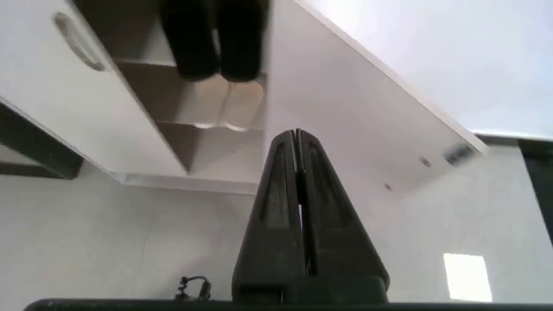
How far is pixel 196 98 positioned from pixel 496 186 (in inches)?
45.37

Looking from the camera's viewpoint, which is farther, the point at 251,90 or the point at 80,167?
the point at 80,167

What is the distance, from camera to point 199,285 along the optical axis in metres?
0.932

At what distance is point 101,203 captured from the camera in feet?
3.322

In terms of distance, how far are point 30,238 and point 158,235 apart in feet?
1.444

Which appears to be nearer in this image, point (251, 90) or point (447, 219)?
point (251, 90)

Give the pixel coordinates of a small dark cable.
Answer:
(194,285)

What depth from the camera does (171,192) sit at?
3.343 feet

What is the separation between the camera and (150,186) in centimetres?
102.7

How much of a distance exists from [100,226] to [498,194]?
1474 millimetres

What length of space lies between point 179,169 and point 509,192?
1220 millimetres

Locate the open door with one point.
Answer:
(363, 112)

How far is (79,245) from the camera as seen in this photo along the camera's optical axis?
0.962m

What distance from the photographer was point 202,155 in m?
0.933

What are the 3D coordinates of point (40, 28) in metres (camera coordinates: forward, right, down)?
(0.331, -0.276, -0.147)

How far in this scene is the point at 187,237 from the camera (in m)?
0.974

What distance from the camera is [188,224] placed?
3.240 ft

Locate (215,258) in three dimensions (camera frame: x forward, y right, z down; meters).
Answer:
(0.951, -0.200, 0.356)

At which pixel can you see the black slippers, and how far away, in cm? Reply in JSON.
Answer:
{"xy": [194, 39], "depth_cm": 52.4}
